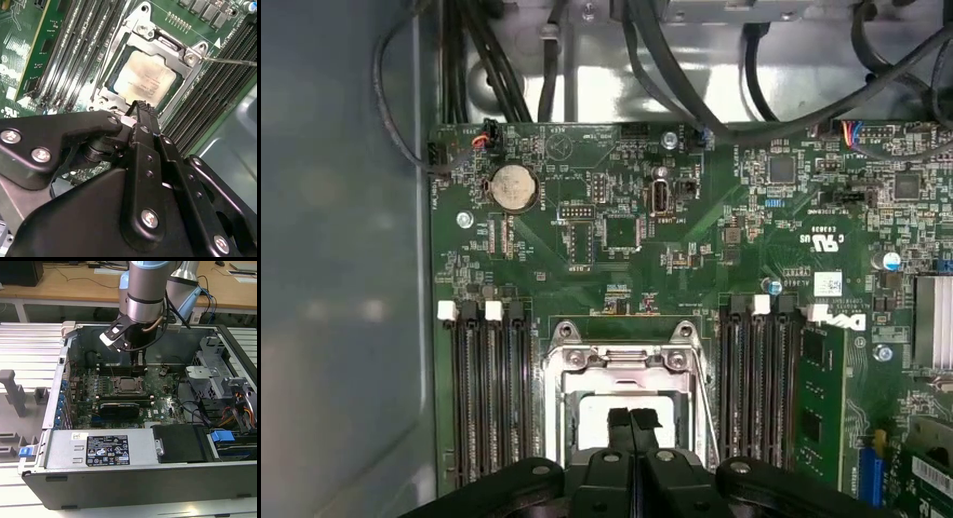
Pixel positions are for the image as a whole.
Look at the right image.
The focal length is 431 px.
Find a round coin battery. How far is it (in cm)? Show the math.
Position in the image: (513, 186)
Opposite edges: (496, 170), (532, 205)
Size in pixels = √((532 − 496)² + (205 − 170)²) = 50 px
Real size ≈ 2.2 cm
Distance = focal length × real size / size in pixels = 431 × 2.2 / 50 = 19.0 cm
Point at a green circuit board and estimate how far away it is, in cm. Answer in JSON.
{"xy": [618, 249], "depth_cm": 19.9}
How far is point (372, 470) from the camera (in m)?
0.15
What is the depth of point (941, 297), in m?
0.19
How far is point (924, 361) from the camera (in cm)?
19.4
